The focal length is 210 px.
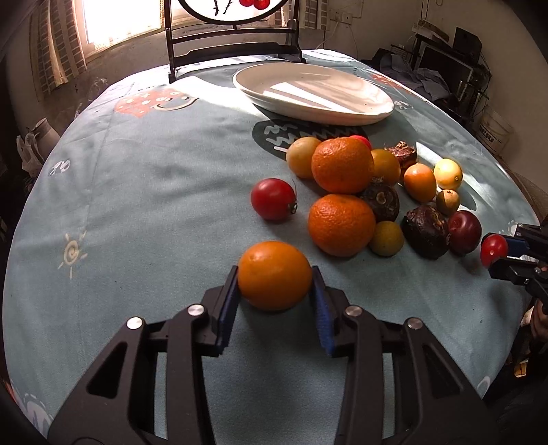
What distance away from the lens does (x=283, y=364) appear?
9.7 cm

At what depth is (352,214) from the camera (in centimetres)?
12.1

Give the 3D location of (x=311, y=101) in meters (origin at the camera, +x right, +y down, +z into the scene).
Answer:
(0.057, -0.177, 0.282)

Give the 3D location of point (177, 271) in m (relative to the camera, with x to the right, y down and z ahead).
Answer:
(-0.064, 0.035, 0.128)

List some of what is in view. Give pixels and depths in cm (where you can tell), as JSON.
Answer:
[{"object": "white plate", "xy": [313, 92], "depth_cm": 30.9}, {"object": "loose tomato", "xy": [273, 199], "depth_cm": 14.4}, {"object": "small red tomato", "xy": [493, 250]}]

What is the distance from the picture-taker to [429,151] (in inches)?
9.26

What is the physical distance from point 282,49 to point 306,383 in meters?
0.694

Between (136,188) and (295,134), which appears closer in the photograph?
(136,188)

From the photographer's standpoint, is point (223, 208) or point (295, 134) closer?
point (223, 208)

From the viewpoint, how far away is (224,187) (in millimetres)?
176

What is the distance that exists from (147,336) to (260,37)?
4.252ft

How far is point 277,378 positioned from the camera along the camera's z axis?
0.091 meters

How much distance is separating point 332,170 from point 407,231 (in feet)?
0.272

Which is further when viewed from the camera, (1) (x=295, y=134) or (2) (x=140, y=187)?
(1) (x=295, y=134)

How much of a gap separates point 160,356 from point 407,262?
0.187 metres

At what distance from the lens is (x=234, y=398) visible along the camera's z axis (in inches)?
3.23

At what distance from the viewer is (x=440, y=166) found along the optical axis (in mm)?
183

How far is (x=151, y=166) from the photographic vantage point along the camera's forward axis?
0.189m
